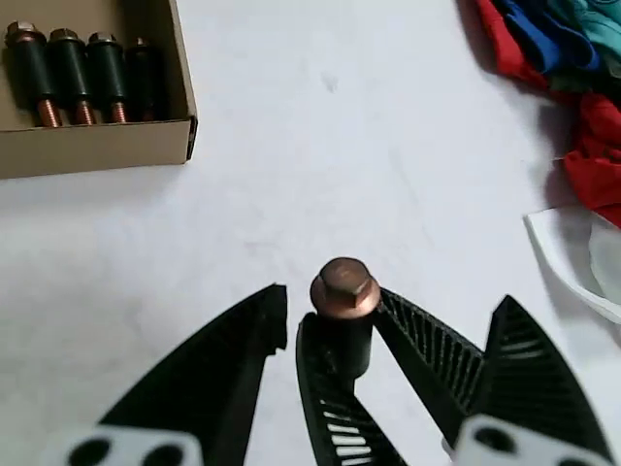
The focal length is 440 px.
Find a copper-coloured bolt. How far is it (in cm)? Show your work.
Position in the image: (343, 290)
Edge pixels: (310, 288), (378, 288)
Size in the image = 378 - 310 = 68 px
Actual size ≈ 1.9 cm
Depth = focal length · actual size / size in the image = 440 · 1.9 / 68 = 12.3 cm
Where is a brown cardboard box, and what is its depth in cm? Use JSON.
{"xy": [33, 150], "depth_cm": 23.0}
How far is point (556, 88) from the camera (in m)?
0.384
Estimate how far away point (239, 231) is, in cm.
27.9
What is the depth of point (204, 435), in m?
0.079
